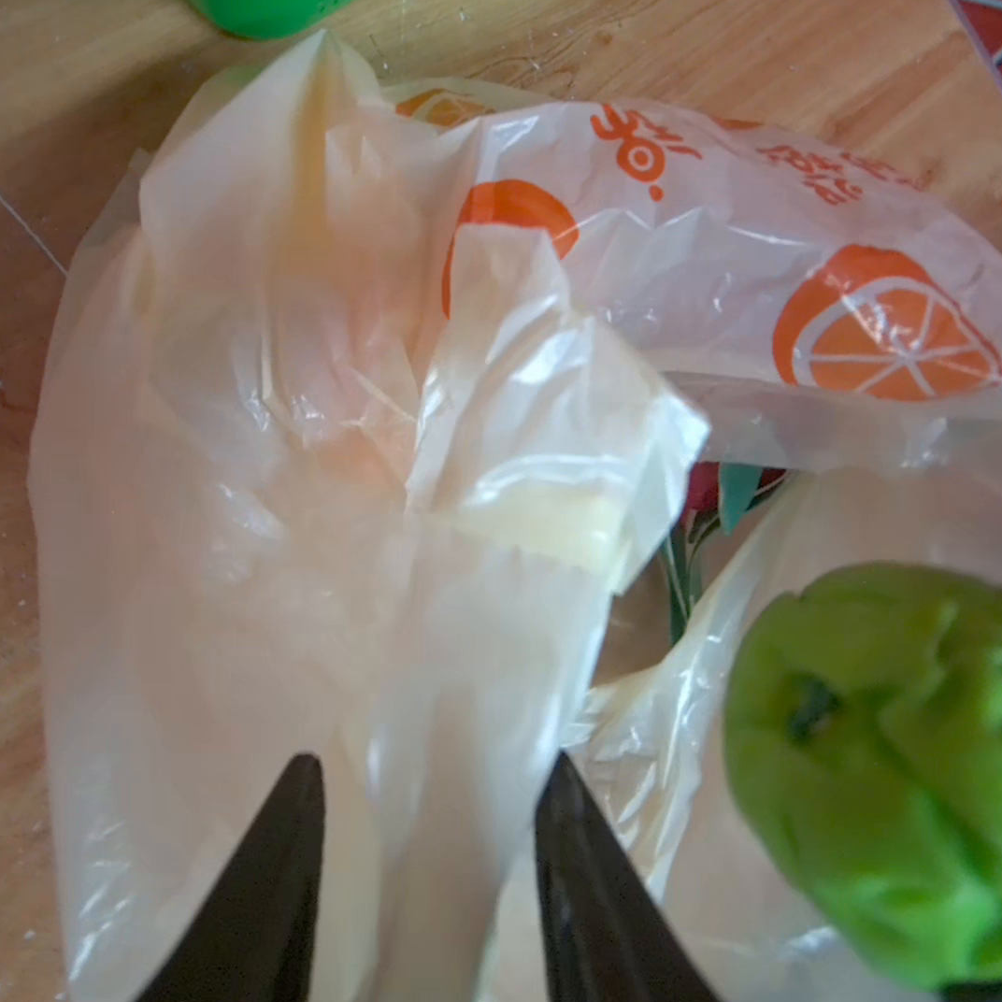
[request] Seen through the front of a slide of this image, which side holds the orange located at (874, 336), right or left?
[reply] Right.
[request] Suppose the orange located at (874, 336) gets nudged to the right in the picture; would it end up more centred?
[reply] No.
